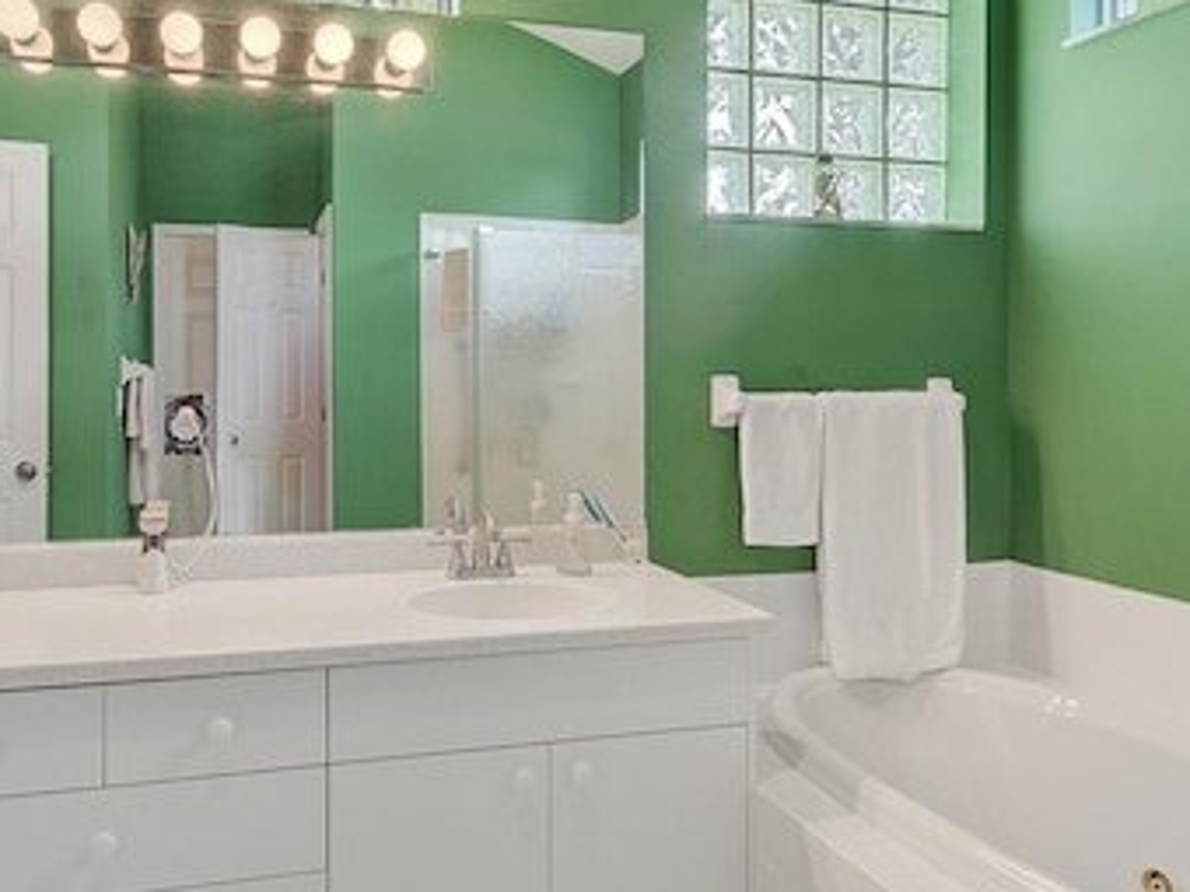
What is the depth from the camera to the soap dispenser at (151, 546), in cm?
205.3
